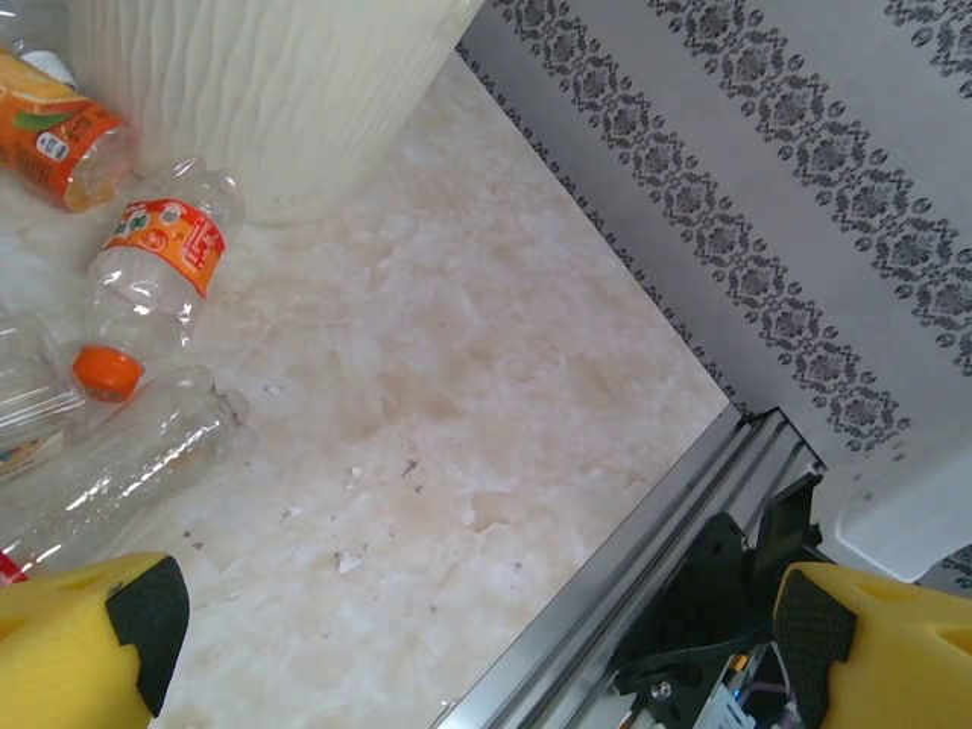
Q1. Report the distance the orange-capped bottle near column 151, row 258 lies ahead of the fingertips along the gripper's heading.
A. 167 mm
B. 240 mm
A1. B. 240 mm

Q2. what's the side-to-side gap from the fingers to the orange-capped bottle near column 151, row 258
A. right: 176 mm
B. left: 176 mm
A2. B. left: 176 mm

